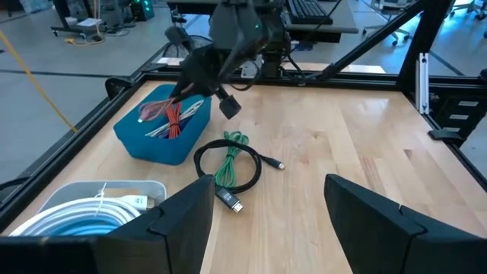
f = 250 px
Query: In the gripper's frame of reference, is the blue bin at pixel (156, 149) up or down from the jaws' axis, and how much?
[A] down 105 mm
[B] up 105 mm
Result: A
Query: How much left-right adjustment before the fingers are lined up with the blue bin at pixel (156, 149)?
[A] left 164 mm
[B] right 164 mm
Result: A
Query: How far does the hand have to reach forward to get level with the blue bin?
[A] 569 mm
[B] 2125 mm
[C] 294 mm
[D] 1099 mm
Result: C
